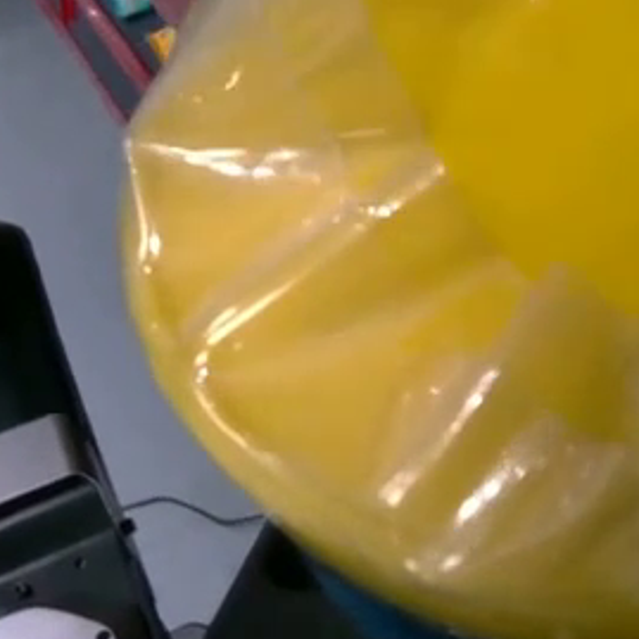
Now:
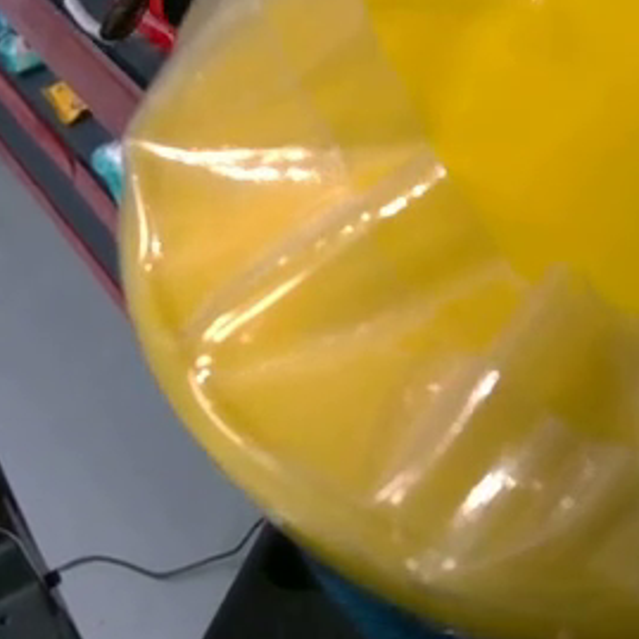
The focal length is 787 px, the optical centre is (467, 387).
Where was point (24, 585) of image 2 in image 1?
[101, 530]
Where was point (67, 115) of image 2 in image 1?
[168, 61]
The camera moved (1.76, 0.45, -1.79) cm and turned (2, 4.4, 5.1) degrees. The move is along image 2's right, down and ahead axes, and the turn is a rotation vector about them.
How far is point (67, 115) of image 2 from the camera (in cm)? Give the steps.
Match in image 1: (168, 61)
Lens distortion: small
With the camera's turn undone = (168, 61) rotated by (-2, -4.4, -5.1) degrees = (74, 113)
Shift in x = 74 - 67 = 7 px, too small to triangulate
Estimated depth: about 109.1 cm
